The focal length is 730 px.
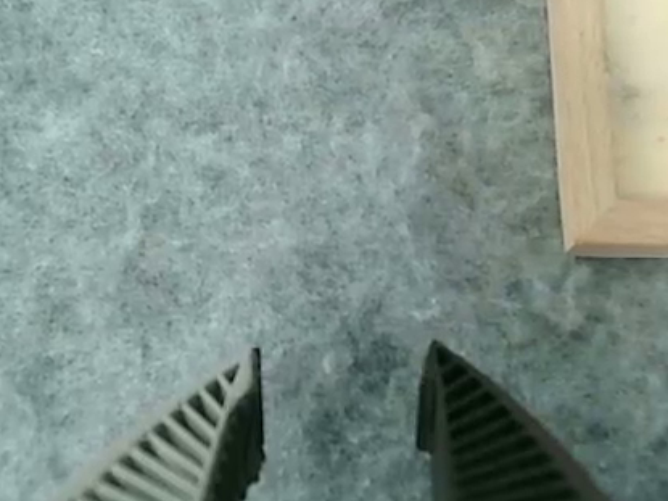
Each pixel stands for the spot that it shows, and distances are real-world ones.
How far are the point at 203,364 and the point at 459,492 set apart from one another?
8.7cm

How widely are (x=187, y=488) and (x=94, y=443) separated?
0.273ft

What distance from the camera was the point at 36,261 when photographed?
0.177 meters

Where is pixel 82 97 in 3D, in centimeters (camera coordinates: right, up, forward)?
(-6.3, 3.9, 18.5)

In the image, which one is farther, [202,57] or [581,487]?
[202,57]

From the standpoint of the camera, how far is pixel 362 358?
169 mm

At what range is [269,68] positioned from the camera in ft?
0.603

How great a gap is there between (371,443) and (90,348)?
69 millimetres

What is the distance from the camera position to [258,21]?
0.611 feet

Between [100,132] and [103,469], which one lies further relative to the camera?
[100,132]

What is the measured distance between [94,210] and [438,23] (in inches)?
3.83

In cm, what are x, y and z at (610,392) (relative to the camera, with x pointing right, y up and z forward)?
(6.2, -3.2, 16.5)

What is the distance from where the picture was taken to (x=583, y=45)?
0.175 metres

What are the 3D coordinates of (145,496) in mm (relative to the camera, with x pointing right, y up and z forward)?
(-24, -32, 94)

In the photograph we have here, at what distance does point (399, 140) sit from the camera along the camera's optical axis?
179 millimetres

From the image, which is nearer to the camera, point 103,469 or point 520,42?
point 103,469

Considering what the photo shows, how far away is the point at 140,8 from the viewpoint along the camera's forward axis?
188 millimetres

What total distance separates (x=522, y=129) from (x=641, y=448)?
7.8 cm

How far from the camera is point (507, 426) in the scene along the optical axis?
0.109 metres

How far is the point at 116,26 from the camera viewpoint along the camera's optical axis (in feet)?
0.616

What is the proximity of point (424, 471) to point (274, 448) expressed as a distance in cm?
3.4
